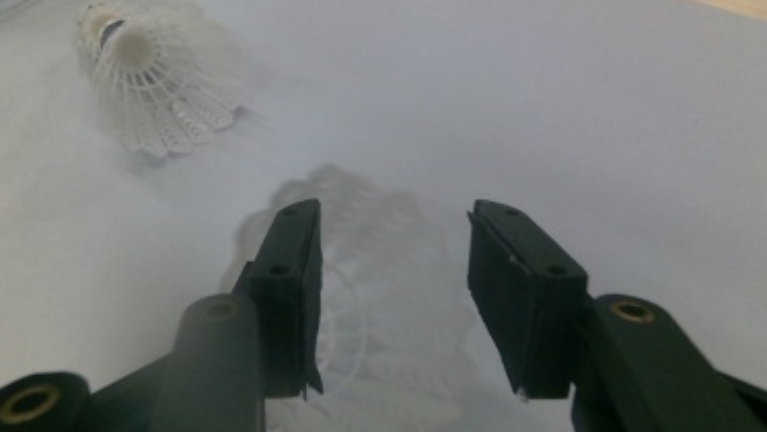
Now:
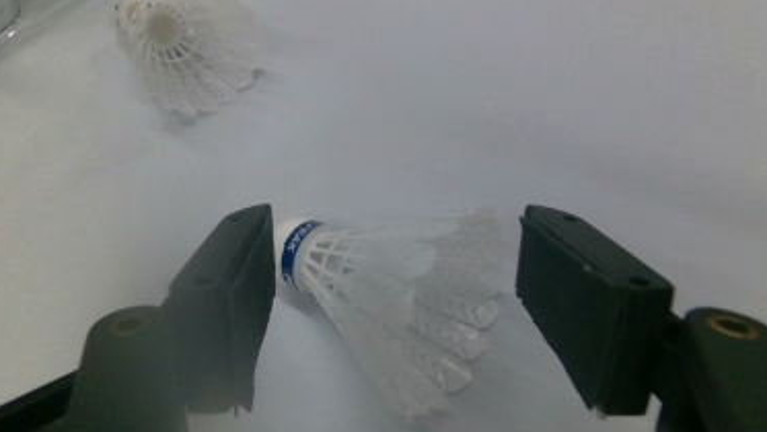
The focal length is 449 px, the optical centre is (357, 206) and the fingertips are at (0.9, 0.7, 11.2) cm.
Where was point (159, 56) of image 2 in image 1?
[127, 82]
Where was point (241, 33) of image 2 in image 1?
[223, 67]
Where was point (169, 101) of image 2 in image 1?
[136, 140]
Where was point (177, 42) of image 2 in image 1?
[149, 66]
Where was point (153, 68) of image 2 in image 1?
[119, 97]
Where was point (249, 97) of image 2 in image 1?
[228, 139]
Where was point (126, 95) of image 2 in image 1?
[85, 122]
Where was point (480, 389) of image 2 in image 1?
out of view
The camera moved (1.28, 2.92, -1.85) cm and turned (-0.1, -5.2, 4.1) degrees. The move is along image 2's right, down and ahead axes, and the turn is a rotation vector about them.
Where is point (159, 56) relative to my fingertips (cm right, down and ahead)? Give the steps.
Same point in image 1: (127, 82)
Lens distortion: small
With the camera's turn undone = (127, 82) rotated by (0.1, 5.2, -4.1) degrees = (168, 101)
Disparity in y = 101 - 56 = 45 px
Pixels from centre = 101 - 206 = -105 px
Depth = (focal length * move down - pixels from centre * move ahead) / disparity = (449 * 2.92 - (-105) * (-1.85)) / 45 = (1311.08 - 194.25) / 45 = 1116.83 / 45 = 24.8 cm
Right of the camera = (x - centre x) * depth / focal length = (159 - 357) * 24.8 / 449 = -10.9 cm
Down from the camera = (y - centre y) * depth / focal length = (56 - 206) * 24.8 / 449 = -8.3 cm
Offset = (right, down, depth) - fingertips = (-10.9, -8.3, 24.8) - (0.9, 0.7, 11.2) = (-11.8, -9.0, 13.6) cm
Is that point where the fingertips would close? no
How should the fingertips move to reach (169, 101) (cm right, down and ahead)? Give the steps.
Same point in image 1: (136, 140)
Lens distortion: small
With the camera's turn undone = (136, 140) rotated by (0.1, 5.2, -4.1) degrees = (181, 156)
Disparity in y = 156 - 101 = 55 px
Pixels from centre = 156 - 206 = -50 px
Depth = (focal length * move down - pixels from centre * move ahead) / disparity = (449 * 2.92 - (-50) * (-1.85)) / 55 = (1311.08 - 92.5) / 55 = 1218.58 / 55 = 22.2 cm
Right of the camera = (x - centre x) * depth / focal length = (169 - 357) * 22.2 / 449 = -9.3 cm
Down from the camera = (y - centre y) * depth / focal length = (101 - 206) * 22.2 / 449 = -5.2 cm
Offset = (right, down, depth) - fingertips = (-9.3, -5.2, 22.2) - (0.9, 0.7, 11.2) = (-10.2, -5.9, 11.0) cm
Is that point where the fingertips would close? no
